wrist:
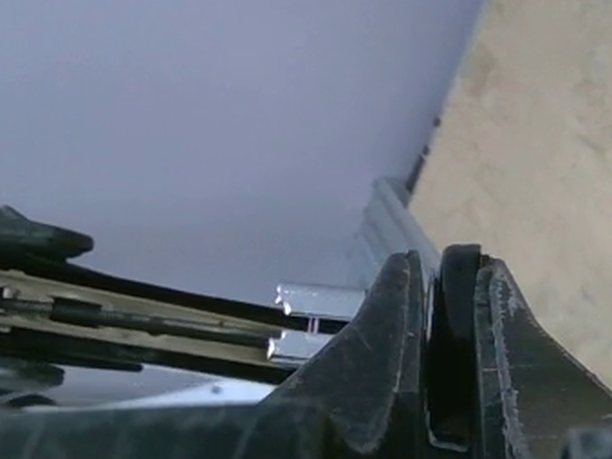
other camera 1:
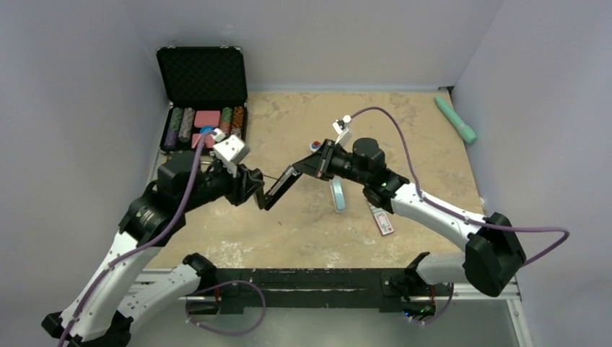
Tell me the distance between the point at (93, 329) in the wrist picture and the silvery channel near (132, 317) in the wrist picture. The point at (93, 329) in the wrist picture and the silvery channel near (132, 317) in the wrist picture are 1.1 centimetres apart.
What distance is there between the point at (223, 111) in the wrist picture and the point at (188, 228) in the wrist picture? The 3D distance between the point at (223, 111) in the wrist picture and the point at (188, 228) in the wrist picture comes to 12.1 centimetres.
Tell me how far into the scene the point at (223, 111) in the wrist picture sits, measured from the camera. The point at (223, 111) in the wrist picture lies at roughly 70.2 centimetres from the camera.
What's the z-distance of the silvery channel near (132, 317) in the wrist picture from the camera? The range from the camera to the silvery channel near (132, 317) in the wrist picture is 21.9 centimetres.
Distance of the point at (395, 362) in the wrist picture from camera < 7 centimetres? No.
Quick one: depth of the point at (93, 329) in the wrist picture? The camera sees the point at (93, 329) in the wrist picture at a depth of 22.1 centimetres.
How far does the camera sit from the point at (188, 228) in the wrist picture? The point at (188, 228) in the wrist picture sits 75.8 centimetres from the camera.
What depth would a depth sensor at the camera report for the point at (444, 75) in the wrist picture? Relative to the camera, the point at (444, 75) in the wrist picture sits at a depth of 72.5 centimetres.
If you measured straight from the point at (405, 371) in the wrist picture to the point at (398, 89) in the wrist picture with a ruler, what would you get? The direct distance between the point at (405, 371) in the wrist picture and the point at (398, 89) in the wrist picture works out to 65.6 centimetres.
